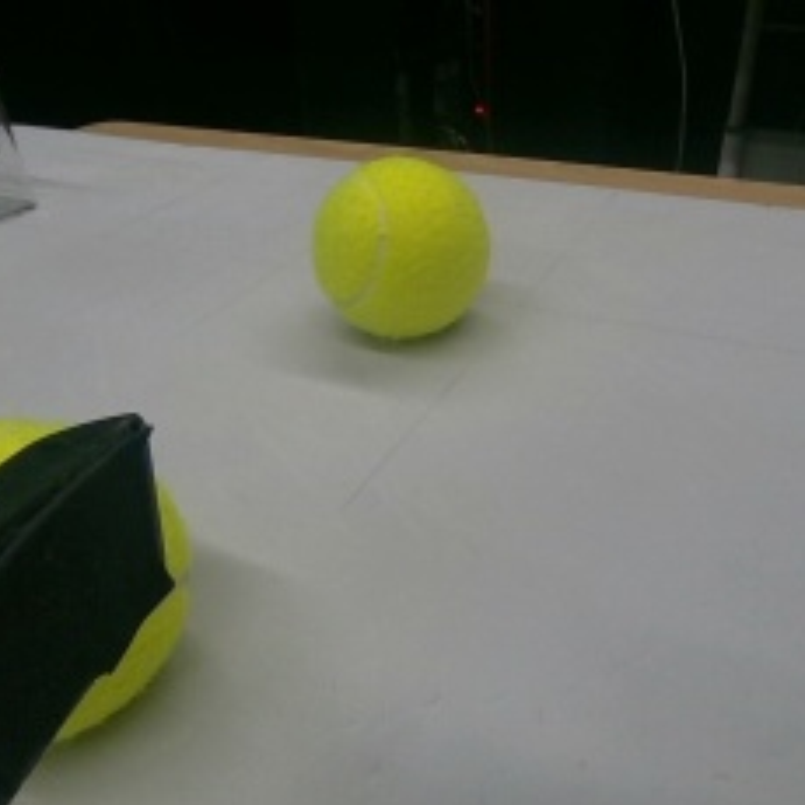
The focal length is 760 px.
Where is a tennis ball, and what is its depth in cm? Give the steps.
Position in the image: (400, 218)
Edges: (402, 159), (402, 337)
Apparent size = 337 - 159 = 178 px
Physical size ≈ 6.2 cm
Distance = focal length * physical size / apparent size = 760 * 6.2 / 178 = 26.5 cm
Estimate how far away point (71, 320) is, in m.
0.322
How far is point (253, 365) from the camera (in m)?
0.286
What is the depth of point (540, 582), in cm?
19.3
